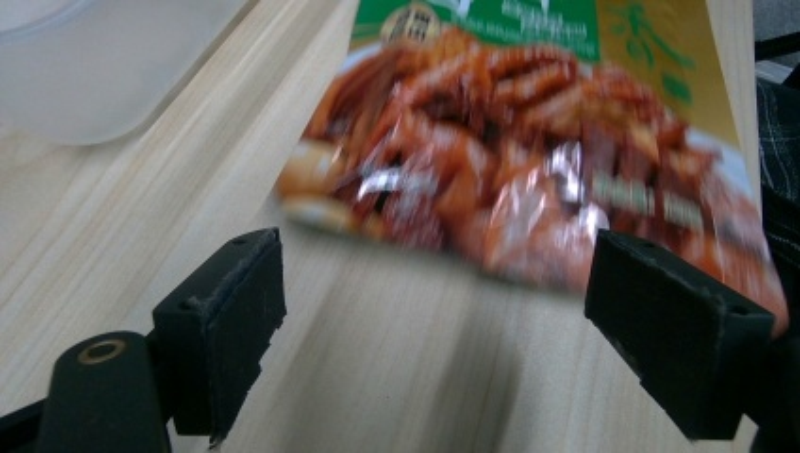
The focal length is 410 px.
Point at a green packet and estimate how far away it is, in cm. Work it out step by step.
Pixel: (521, 127)
Endpoints: (331, 86), (743, 168)
Size in pixels = √((743 - 331)² + (168 - 86)²) = 420 px
Actual size ≈ 16.8 cm
Depth = focal length × actual size / size in pixels = 410 × 16.8 / 420 = 16.4 cm
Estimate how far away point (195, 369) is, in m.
0.062
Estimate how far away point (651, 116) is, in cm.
16.6
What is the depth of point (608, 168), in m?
0.152
